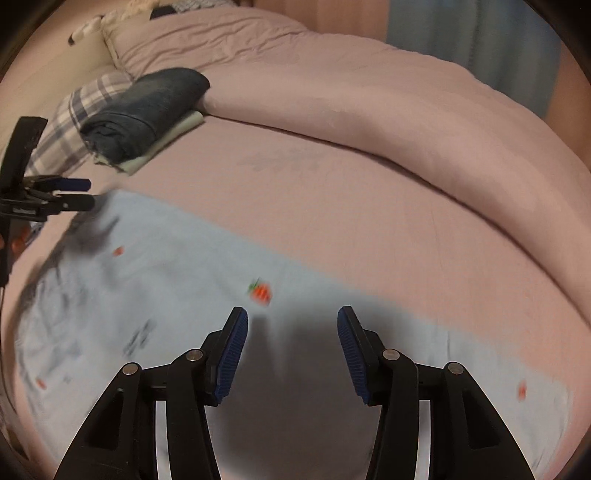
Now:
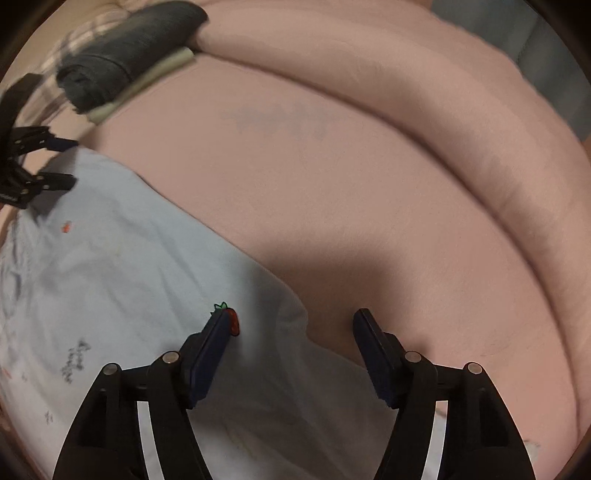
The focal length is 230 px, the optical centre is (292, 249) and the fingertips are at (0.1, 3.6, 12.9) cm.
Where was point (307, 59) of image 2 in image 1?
[293, 114]
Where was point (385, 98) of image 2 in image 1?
[353, 136]
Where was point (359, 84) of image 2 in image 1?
[334, 128]
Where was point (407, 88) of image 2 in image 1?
[366, 125]
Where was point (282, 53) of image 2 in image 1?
[274, 110]
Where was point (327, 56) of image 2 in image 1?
[307, 109]
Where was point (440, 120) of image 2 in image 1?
[393, 140]
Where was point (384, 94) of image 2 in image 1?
[351, 133]
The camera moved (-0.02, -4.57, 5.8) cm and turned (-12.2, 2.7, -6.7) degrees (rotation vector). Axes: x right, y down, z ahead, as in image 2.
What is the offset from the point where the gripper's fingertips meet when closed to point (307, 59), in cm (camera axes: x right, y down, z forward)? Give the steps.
Match in image 1: (293, 114)
Lens distortion: too large to triangulate
Depth ≈ 17.7 cm
Right of the camera ≈ 1.5 cm
Down from the camera ≈ -19.8 cm
Offset = (right, down, depth) − fingertips = (1.5, -19.8, 17.7) − (0.1, 3.6, 12.9) = (1.4, -23.4, 4.8) cm
Between the fingers? no
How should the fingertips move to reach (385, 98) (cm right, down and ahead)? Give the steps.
Match in image 1: (353, 136)
Lens distortion: too large to triangulate
Depth ≈ 16.1 cm
Right of the camera ≈ 8.3 cm
Down from the camera ≈ -13.6 cm
Offset = (right, down, depth) − fingertips = (8.3, -13.6, 16.1) − (0.1, 3.6, 12.9) = (8.2, -17.2, 3.2) cm
Between the fingers? no
